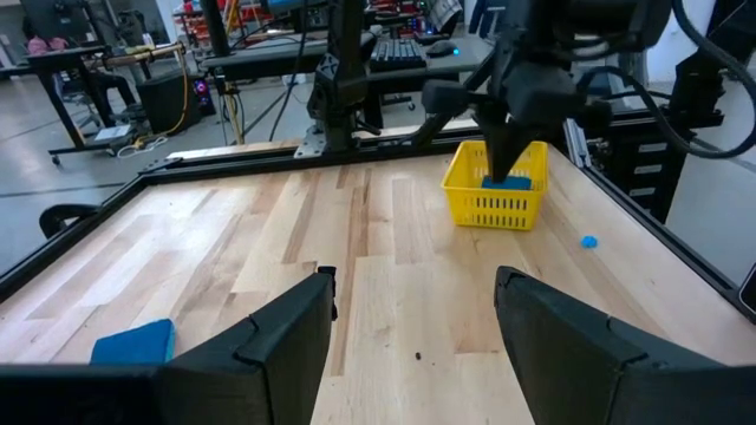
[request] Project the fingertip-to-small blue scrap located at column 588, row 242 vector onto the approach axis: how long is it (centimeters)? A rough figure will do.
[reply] 27 cm.
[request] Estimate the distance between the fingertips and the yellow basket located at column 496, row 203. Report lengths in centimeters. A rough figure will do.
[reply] 34 cm.
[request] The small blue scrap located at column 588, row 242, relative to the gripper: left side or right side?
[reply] Right.
